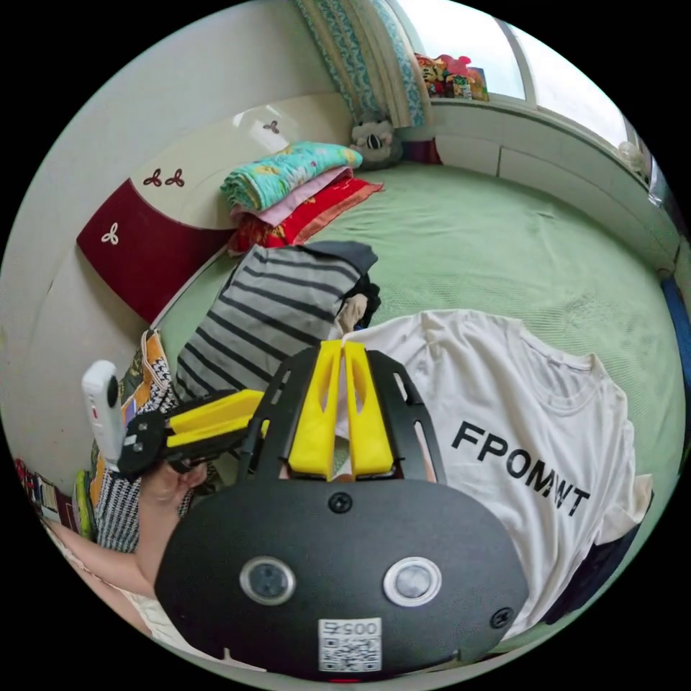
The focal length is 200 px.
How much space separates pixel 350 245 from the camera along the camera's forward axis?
0.29 m

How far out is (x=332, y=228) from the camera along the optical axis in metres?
0.65

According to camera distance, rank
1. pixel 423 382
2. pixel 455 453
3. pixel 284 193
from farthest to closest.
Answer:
1. pixel 284 193
2. pixel 423 382
3. pixel 455 453

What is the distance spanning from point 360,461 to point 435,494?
2.6 cm

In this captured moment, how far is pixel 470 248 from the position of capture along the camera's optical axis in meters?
0.43

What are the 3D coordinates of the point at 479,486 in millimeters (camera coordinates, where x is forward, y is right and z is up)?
(208, 186, -194)

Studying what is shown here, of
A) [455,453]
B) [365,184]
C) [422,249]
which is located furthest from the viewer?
[365,184]

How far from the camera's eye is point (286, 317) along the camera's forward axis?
268mm

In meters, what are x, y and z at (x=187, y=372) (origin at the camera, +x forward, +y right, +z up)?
(0.297, -0.293, -0.042)

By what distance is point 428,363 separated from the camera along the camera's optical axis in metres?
0.32

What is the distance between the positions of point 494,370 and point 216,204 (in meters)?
1.07

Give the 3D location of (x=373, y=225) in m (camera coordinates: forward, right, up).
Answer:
(0.588, 0.084, 0.407)

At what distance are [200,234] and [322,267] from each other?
2.476ft

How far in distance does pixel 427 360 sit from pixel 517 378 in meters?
0.16

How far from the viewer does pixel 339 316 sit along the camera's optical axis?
0.31 metres

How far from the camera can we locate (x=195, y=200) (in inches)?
21.06

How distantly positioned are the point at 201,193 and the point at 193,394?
0.82 metres

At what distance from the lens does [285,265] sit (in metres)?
0.32

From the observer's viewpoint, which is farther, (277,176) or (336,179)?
(336,179)

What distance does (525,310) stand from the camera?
30.9cm

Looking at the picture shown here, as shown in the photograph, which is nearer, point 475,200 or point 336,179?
point 475,200

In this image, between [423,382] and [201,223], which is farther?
[201,223]

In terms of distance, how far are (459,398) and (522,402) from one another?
110 millimetres
